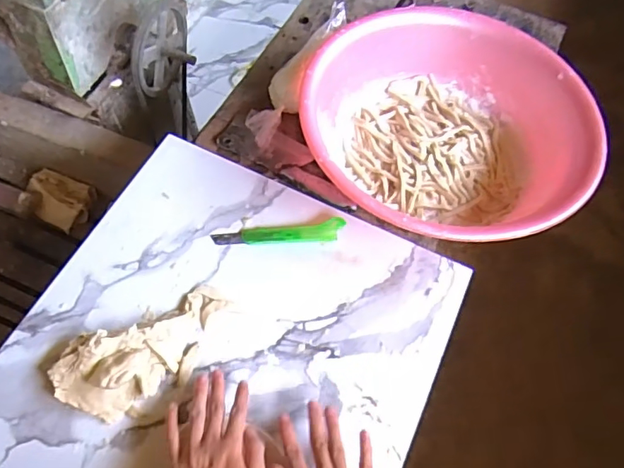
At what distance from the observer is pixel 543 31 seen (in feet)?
3.36

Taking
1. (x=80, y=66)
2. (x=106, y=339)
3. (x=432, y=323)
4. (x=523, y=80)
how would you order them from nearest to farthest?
(x=106, y=339), (x=432, y=323), (x=523, y=80), (x=80, y=66)

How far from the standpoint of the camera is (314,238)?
28.51 inches

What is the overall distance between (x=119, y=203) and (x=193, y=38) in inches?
64.08

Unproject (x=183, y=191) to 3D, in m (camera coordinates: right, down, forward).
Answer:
(-0.189, -0.063, 0.742)

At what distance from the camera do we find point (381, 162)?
80.6cm

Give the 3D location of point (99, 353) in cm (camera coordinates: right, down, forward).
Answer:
(-24.9, 14.0, 59.0)

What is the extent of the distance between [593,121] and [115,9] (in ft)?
2.94

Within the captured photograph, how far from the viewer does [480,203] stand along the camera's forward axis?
79.2 centimetres

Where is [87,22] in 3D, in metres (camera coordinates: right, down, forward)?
(-0.430, -0.406, 0.961)

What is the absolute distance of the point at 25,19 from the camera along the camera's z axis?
0.89 meters

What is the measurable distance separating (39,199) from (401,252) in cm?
82.1

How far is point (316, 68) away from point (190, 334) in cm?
41.3

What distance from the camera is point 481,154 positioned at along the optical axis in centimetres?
83.3

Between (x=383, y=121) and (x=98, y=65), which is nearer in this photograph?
(x=383, y=121)

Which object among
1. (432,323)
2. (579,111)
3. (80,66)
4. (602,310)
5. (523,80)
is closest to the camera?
(432,323)

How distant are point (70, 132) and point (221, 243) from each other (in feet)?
1.85

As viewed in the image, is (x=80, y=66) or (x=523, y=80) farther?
(x=80, y=66)

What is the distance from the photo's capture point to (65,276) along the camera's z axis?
670 mm

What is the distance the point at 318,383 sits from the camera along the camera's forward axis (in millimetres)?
636

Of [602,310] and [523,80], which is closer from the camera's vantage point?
[523,80]

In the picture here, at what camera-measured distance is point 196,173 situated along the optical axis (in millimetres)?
759

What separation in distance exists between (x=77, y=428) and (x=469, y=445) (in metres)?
1.21
